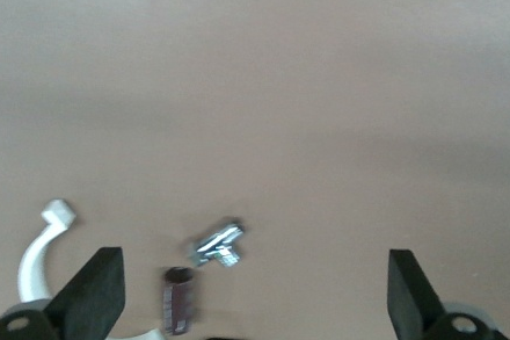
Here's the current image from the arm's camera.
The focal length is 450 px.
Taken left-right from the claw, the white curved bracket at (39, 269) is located 24.7 cm to the left.
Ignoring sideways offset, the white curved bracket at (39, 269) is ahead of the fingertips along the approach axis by 29.4 cm.
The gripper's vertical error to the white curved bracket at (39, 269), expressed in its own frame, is 13.8 cm down.
